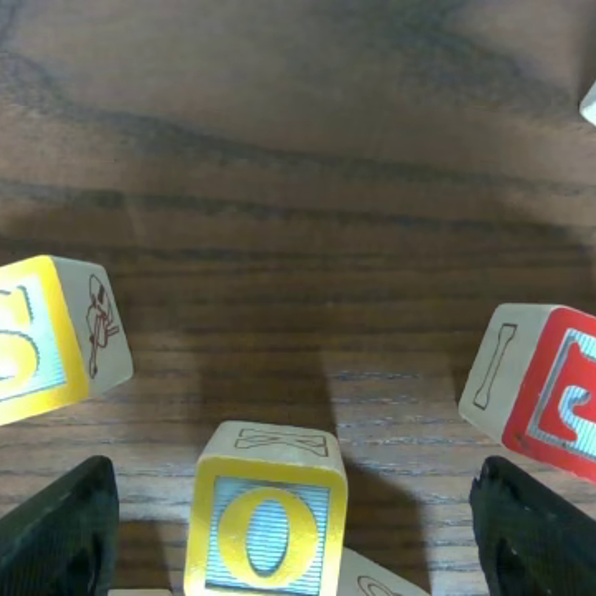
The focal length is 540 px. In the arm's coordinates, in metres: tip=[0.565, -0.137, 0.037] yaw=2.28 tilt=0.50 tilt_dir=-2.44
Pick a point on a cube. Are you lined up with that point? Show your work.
Cube: at (19, 323)
Going straight down, the gripper lands at: (285, 474)
Error right in the picture ≈ -0.052 m
Error up in the picture ≈ 0.029 m
Picture right, in the arm's axes = (cos(yaw), sin(yaw)) = (cos(2.28), sin(2.28)) = (-0.651, 0.759)
Picture up, in the arm's axes = (-sin(yaw), cos(yaw)) = (-0.759, -0.651)
Move = error right × picture right + error up × picture up = -0.052 × (-0.651, 0.759) + 0.029 × (-0.759, -0.651) = (0.012, -0.058) m
Goal = tip + move = (0.565, -0.137) + (0.012, -0.058) = (0.577, -0.195) m
Distance to move = √(0.012² + (-0.058)²) = 0.059 m
Lined up (within 0.02 m)? 0.059 ≥ 0.02, so no
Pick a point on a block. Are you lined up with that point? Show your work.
Block: at (575, 383)
Going straight down, the gripper lands at: (285, 474)
Error right in the picture ≈ 0.056 m
Error up in the picture ≈ 0.018 m
Picture right, in the arm's axes = (cos(yaw), sin(yaw)) = (cos(2.28), sin(2.28)) = (-0.651, 0.759)
Picture up, in the arm's axes = (-sin(yaw), cos(yaw)) = (-0.759, -0.651)
Move = error right × picture right + error up × picture up = 0.056 × (-0.651, 0.759) + 0.018 × (-0.759, -0.651) = (-0.050, 0.031) m
Goal = tip + move = (0.565, -0.137) + (-0.050, 0.031) = (0.515, -0.106) m
Distance to move = √((-0.050)² + 0.031²) = 0.059 m
Lined up (within 0.02 m)? 0.059 ≥ 0.02, so no
